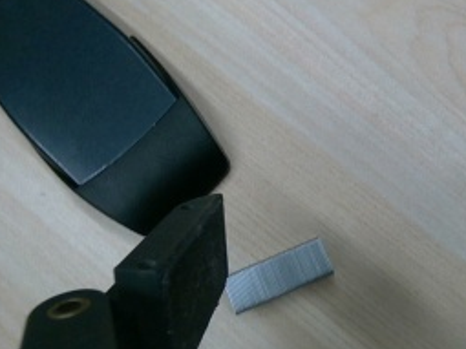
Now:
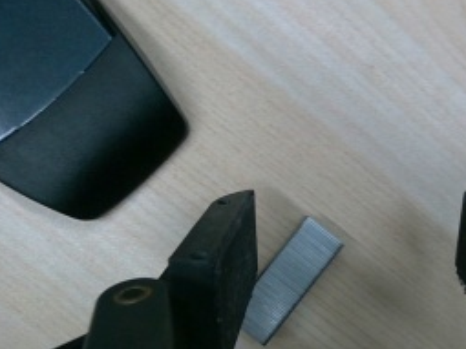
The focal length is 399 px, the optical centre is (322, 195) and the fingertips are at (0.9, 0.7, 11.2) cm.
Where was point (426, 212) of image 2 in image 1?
[425, 234]
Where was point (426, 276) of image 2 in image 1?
[427, 289]
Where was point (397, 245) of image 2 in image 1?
[400, 261]
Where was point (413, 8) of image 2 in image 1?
[409, 68]
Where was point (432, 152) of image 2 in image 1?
[429, 183]
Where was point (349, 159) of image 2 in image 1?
[359, 190]
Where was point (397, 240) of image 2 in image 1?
[400, 257]
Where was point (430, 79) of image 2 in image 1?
[425, 123]
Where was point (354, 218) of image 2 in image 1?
[363, 238]
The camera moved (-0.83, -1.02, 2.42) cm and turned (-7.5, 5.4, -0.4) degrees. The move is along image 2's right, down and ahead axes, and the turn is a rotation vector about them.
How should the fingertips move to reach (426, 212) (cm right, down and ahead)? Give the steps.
In image 1: (425, 234)
Lens distortion: small
With the camera's turn undone = (425, 234) rotated by (7.5, -5.4, 0.4) degrees = (385, 182)
Disparity in x = 385 - 426 = -41 px
Pixels from centre = 385 - 322 = 63 px
Depth = (focal length * move right - pixels from centre * move ahead) / disparity = (399 * (-0.83) - 63 * 2.42) / (-41) = (-331.17 - 152.46) / (-41) = -483.63 / (-41) = 11.8 cm
Right of the camera = (x - centre x) * depth / focal length = (426 - 322) * 11.8 / 399 = 3.1 cm
Down from the camera = (y - centre y) * depth / focal length = (212 - 195) * 11.8 / 399 = 0.5 cm
Offset = (right, down, depth) - fingertips = (3.1, 0.5, 11.8) - (0.9, 0.7, 11.2) = (2.2, -0.2, 0.6) cm
Between the fingers? maybe
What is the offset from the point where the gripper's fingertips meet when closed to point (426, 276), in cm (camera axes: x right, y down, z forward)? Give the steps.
In image 1: (427, 289)
Lens distortion: small
With the camera's turn undone = (427, 289) rotated by (7.5, -5.4, 0.4) degrees = (385, 234)
Disparity in y = 234 - 276 = -42 px
Pixels from centre = 234 - 195 = 39 px
Depth = (focal length * move down - pixels from centre * move ahead) / disparity = (399 * (-1.02) - 39 * 2.42) / (-42) = (-406.98 - 94.38) / (-42) = -501.36 / (-42) = 11.9 cm
Right of the camera = (x - centre x) * depth / focal length = (426 - 322) * 11.9 / 399 = 3.1 cm
Down from the camera = (y - centre y) * depth / focal length = (276 - 195) * 11.9 / 399 = 2.4 cm
Offset = (right, down, depth) - fingertips = (3.1, 2.4, 11.9) - (0.9, 0.7, 11.2) = (2.2, 1.7, 0.7) cm
Between the fingers? no
